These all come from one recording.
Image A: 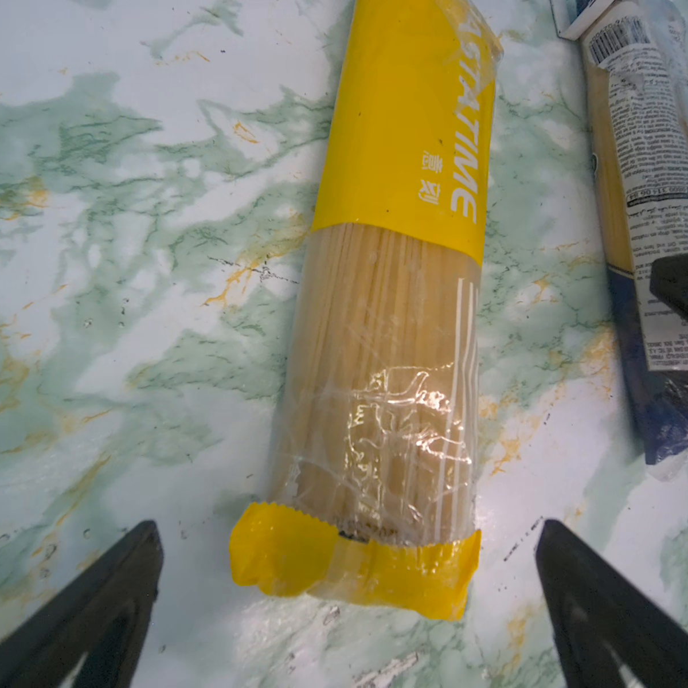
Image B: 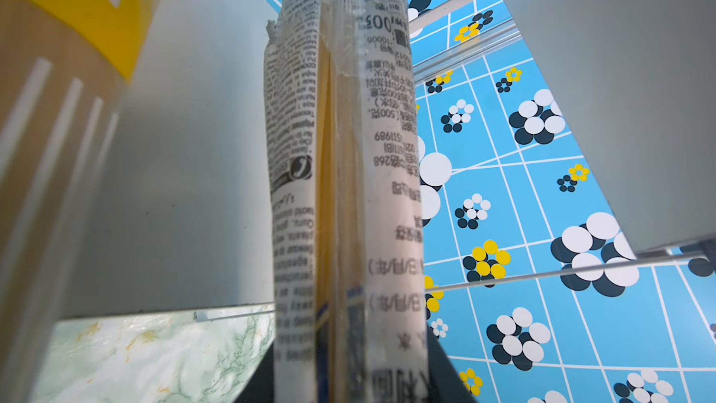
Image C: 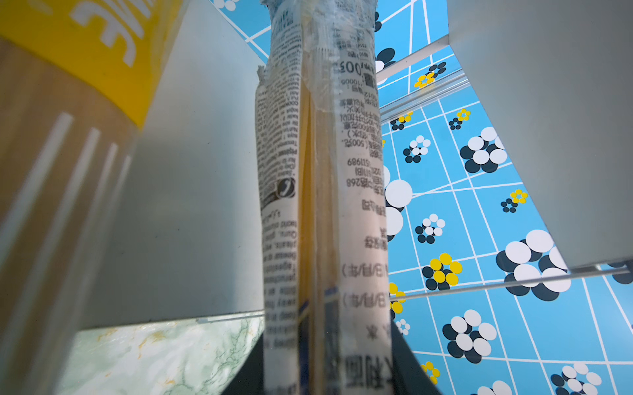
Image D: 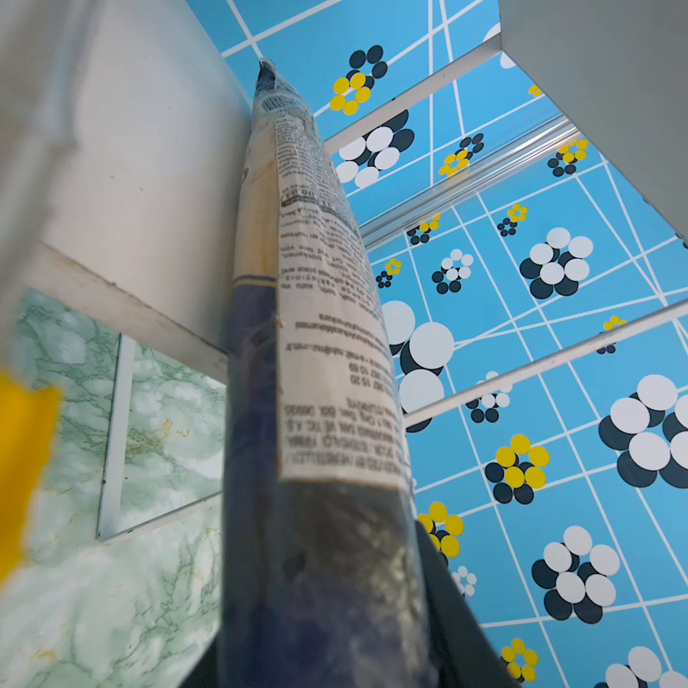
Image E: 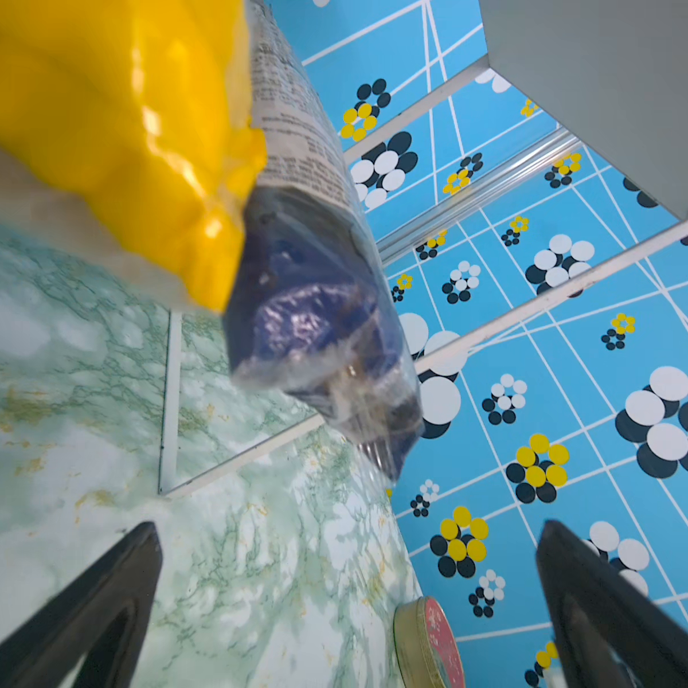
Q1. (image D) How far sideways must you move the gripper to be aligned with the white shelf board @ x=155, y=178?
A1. 2.1in left, approximately.

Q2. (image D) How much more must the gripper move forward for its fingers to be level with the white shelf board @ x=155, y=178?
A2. Estimated 2.0in.

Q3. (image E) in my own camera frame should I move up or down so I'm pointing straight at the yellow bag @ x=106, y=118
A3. Direction: up.

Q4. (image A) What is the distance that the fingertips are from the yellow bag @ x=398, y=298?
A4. Distance is 3.0in.

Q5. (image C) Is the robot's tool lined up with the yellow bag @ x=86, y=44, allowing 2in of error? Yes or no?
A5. No

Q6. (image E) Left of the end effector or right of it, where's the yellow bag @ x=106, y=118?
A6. Left, no doubt.

